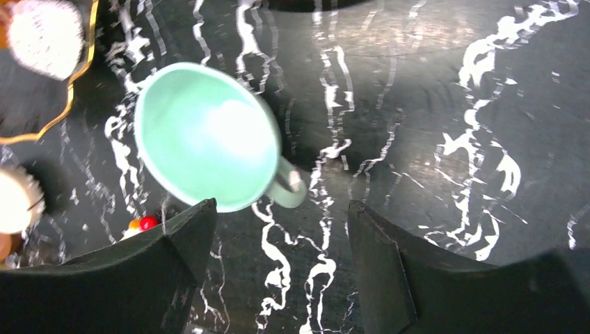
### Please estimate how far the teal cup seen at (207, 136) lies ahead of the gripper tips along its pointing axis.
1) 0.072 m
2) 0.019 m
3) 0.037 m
1

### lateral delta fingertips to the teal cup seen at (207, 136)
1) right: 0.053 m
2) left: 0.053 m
2

